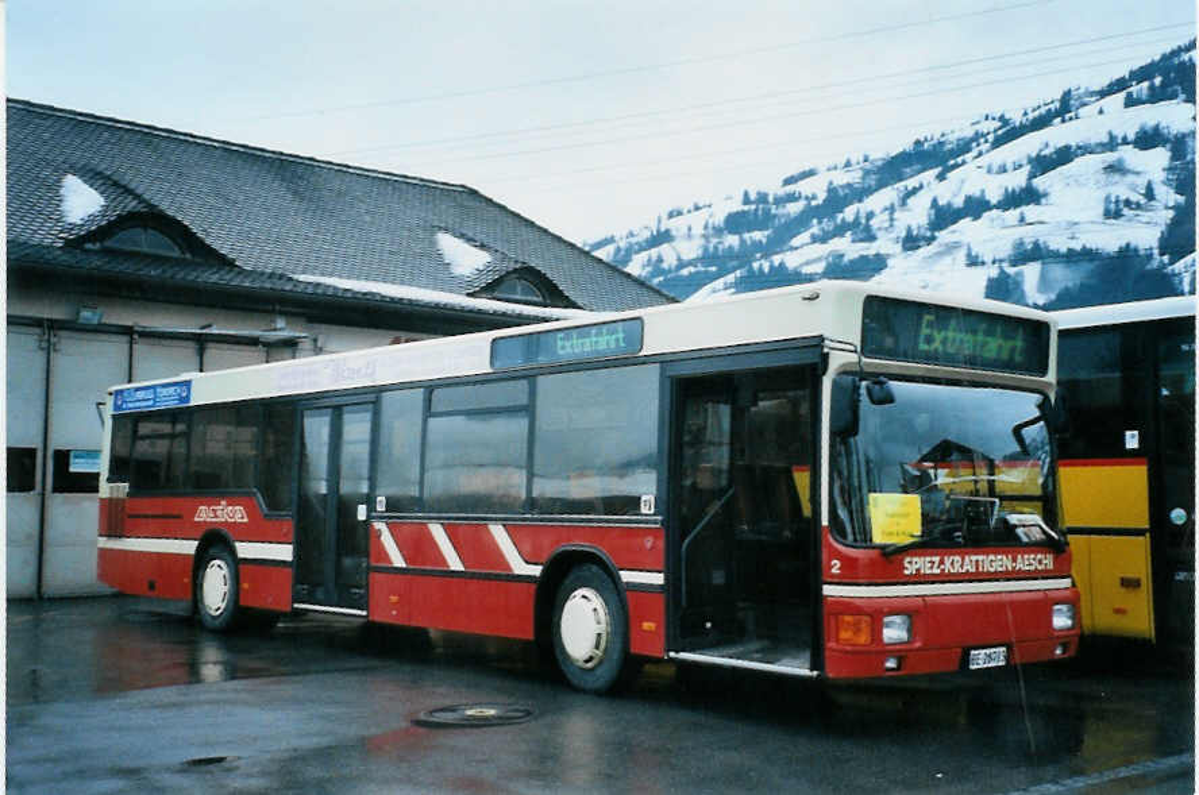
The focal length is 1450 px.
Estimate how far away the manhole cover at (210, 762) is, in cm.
803.1
